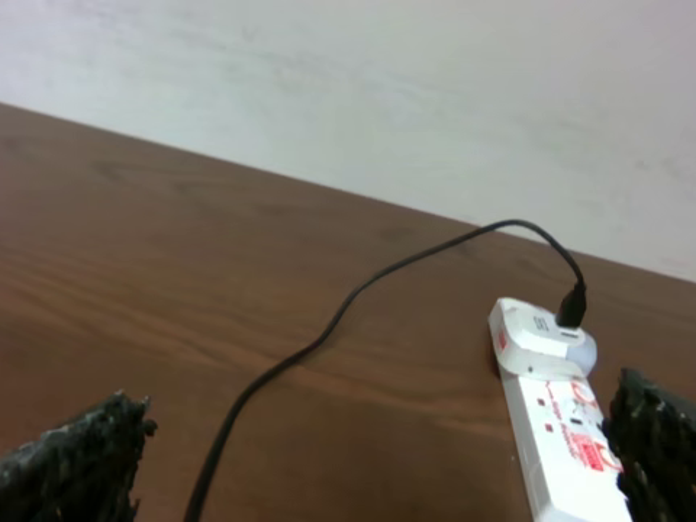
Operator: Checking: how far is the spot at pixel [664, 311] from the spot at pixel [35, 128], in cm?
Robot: Looks like 78.4 cm.
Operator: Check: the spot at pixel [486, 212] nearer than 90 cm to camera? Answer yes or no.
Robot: yes
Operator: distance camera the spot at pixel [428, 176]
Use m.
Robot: It's roughly 0.598 m from the lens.
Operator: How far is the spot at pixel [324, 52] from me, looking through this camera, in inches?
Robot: Roughly 21.3 in from the viewpoint.
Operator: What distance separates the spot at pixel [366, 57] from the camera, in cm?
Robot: Looks like 53.7 cm.
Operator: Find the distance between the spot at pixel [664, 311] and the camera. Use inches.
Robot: That's 20.8 in.
